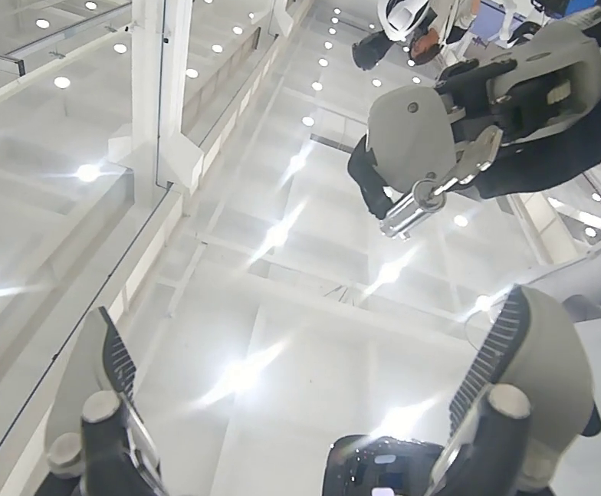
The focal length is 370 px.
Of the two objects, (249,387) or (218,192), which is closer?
(249,387)

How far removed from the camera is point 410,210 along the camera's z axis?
217 mm

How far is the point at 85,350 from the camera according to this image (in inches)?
3.74

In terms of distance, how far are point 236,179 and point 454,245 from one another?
3.426m

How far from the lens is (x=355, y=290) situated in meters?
5.073

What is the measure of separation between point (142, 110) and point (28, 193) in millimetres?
1873

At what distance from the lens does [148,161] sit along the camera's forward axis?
214.18 inches

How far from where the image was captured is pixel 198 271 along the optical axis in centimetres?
516.5

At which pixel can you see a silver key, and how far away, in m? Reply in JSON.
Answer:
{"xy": [477, 152], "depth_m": 0.195}

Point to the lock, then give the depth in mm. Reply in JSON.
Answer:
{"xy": [408, 211], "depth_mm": 218}

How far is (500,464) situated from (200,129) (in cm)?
674.1

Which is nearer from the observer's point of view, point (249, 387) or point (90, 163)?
point (249, 387)

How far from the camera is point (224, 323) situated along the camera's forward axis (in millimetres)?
4791

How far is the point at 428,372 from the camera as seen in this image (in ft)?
14.277

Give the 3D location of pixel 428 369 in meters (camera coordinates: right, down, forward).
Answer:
(1.571, 1.443, 4.373)

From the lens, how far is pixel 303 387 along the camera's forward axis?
14.079ft

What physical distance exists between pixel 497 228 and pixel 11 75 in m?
7.056

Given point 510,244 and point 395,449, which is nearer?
point 395,449

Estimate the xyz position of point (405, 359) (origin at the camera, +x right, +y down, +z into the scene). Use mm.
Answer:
(1329, 1347, 4460)
